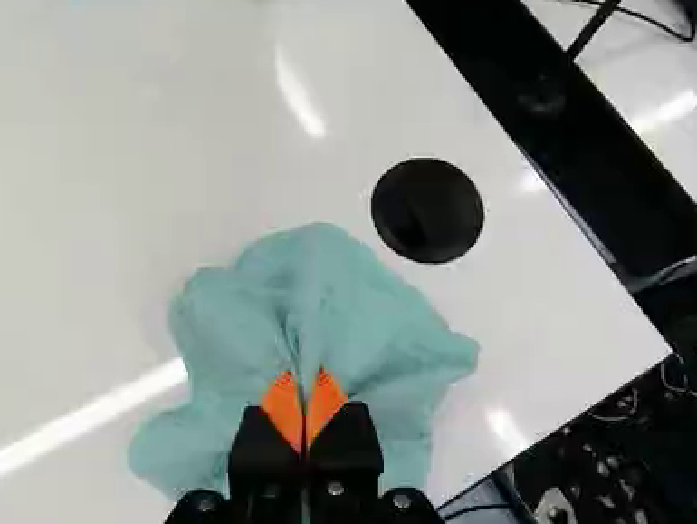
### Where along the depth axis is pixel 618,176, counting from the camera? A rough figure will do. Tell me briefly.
About 41 centimeters.

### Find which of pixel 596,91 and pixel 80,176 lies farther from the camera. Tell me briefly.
Pixel 596,91, by depth.

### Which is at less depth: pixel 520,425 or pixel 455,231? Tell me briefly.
pixel 520,425

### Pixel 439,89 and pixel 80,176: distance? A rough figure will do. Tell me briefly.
Around 30 centimeters, point to point.

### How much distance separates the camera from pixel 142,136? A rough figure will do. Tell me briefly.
About 35 centimeters.

